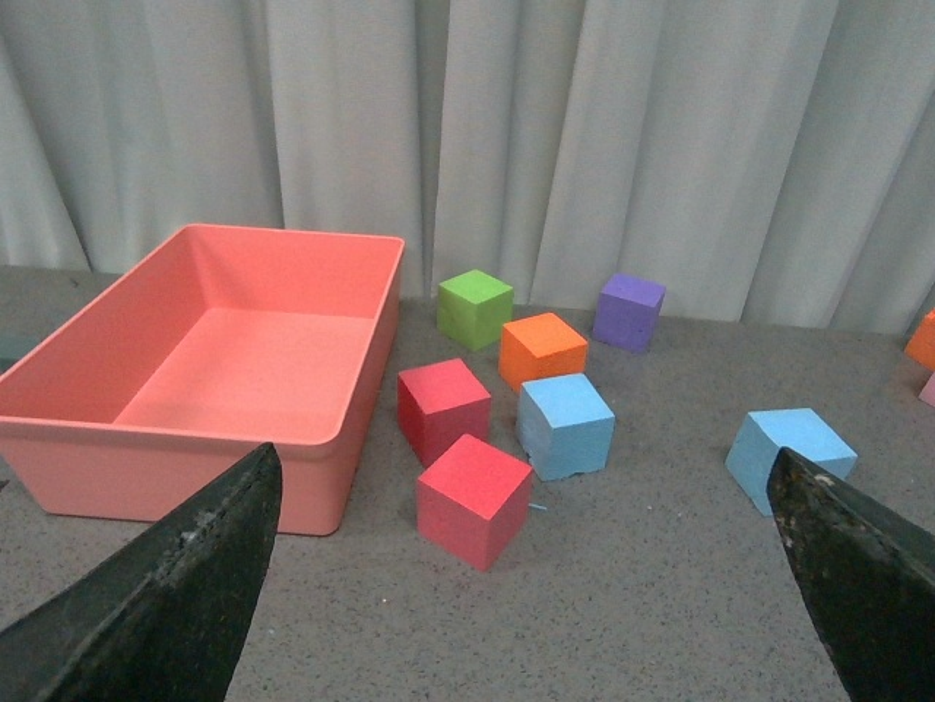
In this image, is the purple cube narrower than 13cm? yes
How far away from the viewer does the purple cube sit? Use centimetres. 63.0cm
